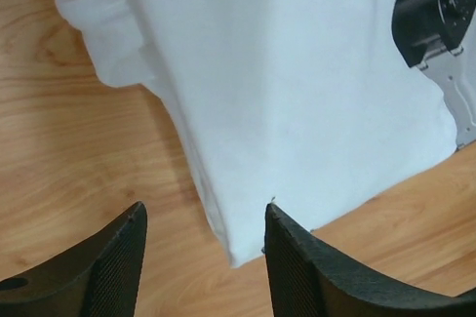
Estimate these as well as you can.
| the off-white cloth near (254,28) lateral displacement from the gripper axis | Right 2.1cm. |
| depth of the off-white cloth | 16.3cm. |
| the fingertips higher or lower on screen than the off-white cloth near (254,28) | Lower. |
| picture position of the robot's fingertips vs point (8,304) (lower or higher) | Higher. |
